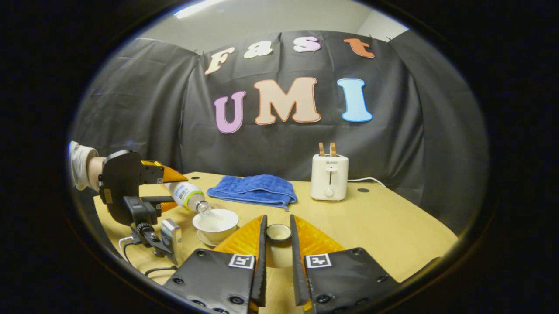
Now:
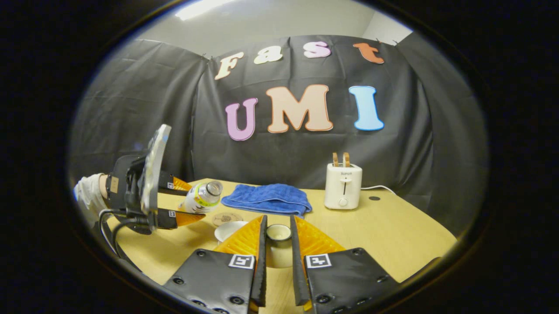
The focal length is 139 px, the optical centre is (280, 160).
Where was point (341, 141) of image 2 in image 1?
[328, 133]
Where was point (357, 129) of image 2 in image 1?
[345, 121]
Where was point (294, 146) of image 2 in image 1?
[281, 138]
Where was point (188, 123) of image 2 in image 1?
[177, 117]
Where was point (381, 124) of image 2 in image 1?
[369, 116]
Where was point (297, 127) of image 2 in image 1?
[284, 119]
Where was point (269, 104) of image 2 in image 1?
[257, 96]
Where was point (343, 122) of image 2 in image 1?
[330, 114]
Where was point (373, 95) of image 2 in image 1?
[362, 87]
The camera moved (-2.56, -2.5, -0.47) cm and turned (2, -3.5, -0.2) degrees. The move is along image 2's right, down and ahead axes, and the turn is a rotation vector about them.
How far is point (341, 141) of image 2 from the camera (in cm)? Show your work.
Match in image 1: (328, 133)
Lens distortion: small
Corrected for the turn = (328, 133) rotated by (-2, 3.5, 0.2) degrees = (337, 138)
Shift in x = 337 - 341 = -4 px, too small to triangulate
Estimated depth ~ 68.7 cm
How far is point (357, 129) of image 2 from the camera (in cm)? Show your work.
Match in image 1: (345, 121)
Lens distortion: too large to triangulate
Estimated depth ~ 63.8 cm
